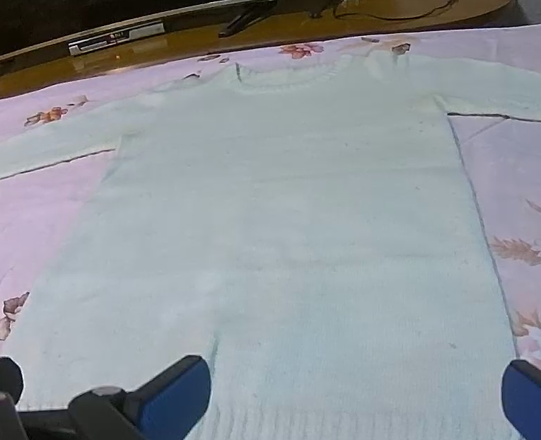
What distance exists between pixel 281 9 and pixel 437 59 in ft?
2.219

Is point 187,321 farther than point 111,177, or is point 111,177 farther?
point 111,177

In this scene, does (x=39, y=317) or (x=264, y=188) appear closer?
(x=39, y=317)

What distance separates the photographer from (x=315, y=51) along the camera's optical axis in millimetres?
740

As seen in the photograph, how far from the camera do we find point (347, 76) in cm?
63.8

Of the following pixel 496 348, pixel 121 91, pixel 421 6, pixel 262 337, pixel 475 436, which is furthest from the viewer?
pixel 421 6

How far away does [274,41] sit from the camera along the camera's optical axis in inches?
42.19

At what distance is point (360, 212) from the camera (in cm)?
41.5

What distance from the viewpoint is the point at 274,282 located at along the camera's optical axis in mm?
371

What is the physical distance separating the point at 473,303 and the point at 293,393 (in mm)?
130

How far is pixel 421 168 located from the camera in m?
0.449

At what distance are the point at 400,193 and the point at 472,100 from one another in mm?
191

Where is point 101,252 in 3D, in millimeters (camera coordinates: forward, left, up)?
(439, 147, -27)

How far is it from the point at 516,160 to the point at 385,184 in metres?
0.126

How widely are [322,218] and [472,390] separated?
0.191 metres

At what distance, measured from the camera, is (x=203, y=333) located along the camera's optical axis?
13.55 inches

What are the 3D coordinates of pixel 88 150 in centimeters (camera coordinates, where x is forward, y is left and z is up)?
(61.0, 22.3, 8.5)

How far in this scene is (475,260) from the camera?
348 mm

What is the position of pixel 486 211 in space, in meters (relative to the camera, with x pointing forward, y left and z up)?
(0.389, -0.169, 0.008)

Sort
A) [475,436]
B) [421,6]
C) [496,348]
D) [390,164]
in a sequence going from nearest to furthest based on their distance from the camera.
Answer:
[475,436]
[496,348]
[390,164]
[421,6]

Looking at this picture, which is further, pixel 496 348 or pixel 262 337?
pixel 262 337

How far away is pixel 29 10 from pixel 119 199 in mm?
1024

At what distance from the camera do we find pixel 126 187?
51.9 centimetres
